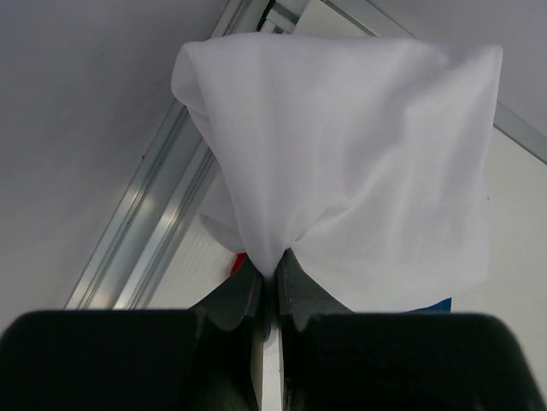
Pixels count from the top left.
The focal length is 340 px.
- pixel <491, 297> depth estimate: 0.37 meters
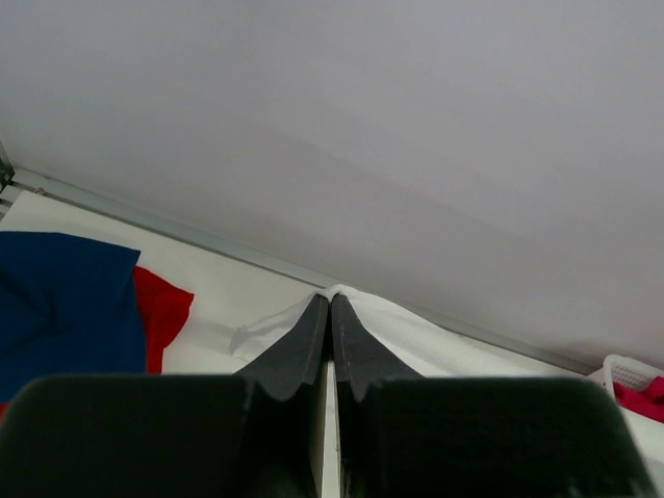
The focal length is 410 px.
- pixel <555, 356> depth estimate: 0.78 meters
